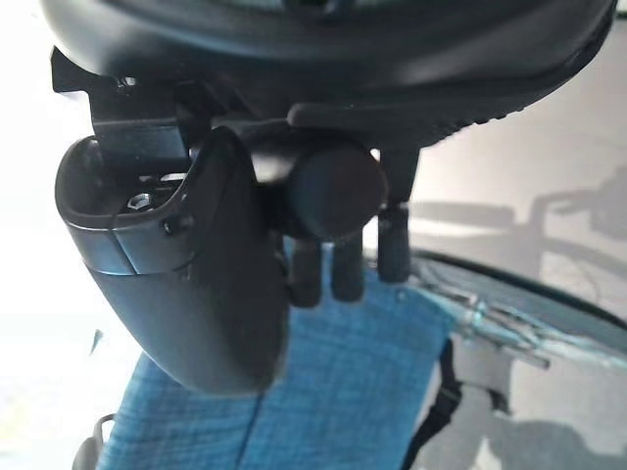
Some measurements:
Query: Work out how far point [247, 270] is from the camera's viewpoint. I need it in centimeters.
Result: Estimated at 7.5 cm.
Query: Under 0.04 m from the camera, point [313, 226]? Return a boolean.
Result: false
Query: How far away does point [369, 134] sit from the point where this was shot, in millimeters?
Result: Somewhere near 70 mm.
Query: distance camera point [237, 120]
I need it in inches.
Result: The depth is 2.8 in.
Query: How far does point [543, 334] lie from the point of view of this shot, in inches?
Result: Its depth is about 8.9 in.
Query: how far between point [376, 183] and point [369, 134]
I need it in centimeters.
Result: Somewhere around 1.2 cm.
